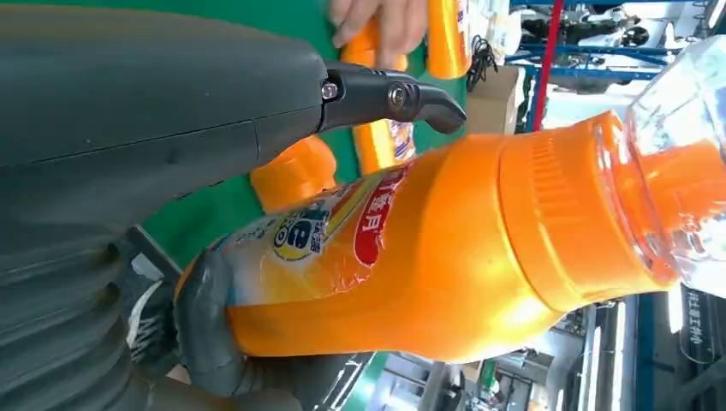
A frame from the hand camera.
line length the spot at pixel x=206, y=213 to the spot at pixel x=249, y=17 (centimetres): 15.9
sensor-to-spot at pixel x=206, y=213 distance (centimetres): 28.8
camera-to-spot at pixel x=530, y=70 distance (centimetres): 240.8
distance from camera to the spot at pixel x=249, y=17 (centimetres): 29.0
